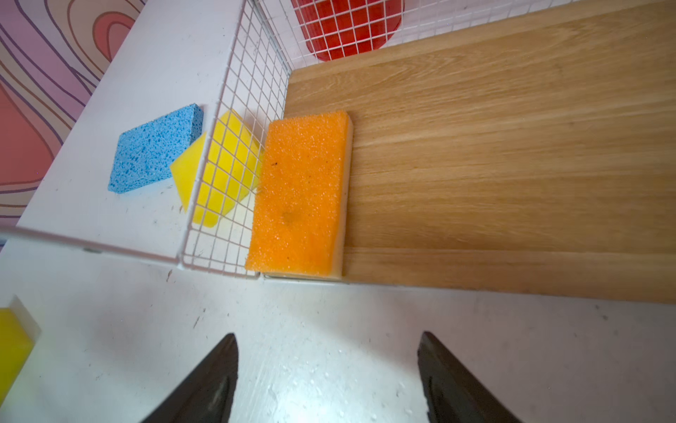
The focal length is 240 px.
**An arrow drawn on the photo from the blue sponge at (151, 144) to the orange rectangular foam sponge at (301, 196) points which way horizontally, right or left?**
right

**Should the camera pan right to bring the blue sponge at (151, 144) to the centre of the shot?**
no

**If the two objects were actually the same size, which would look smaller in the image, the blue sponge at (151, 144) or the orange rectangular foam sponge at (301, 196)?**
the blue sponge

**If the gripper always grabs whichever remaining object is closest to the camera, would it grab the orange rectangular foam sponge at (301, 196) later than the blue sponge at (151, 144)?**
no

